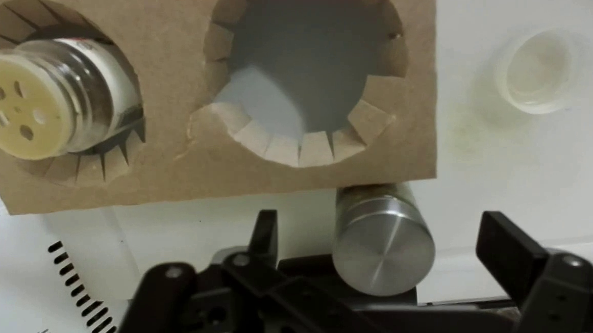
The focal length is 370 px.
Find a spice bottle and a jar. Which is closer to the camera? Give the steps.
Spice bottle: pixel (384, 249), depth ≈ 16.3 cm
Jar: pixel (22, 107), depth ≈ 13.7 cm
Comparison: 13.7 < 16.3
Closer to the camera: jar
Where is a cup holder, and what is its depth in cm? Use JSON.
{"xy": [172, 102], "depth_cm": 16.1}
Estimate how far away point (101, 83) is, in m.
0.154
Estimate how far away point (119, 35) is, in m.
0.153
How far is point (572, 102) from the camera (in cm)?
21.9
